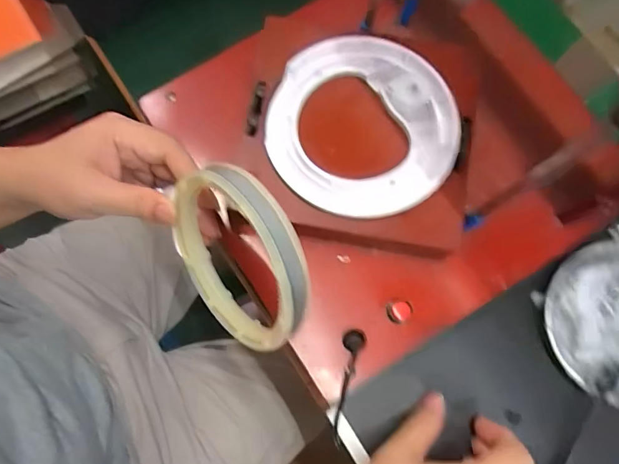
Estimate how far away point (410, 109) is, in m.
0.304
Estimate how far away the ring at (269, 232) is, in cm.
28.8
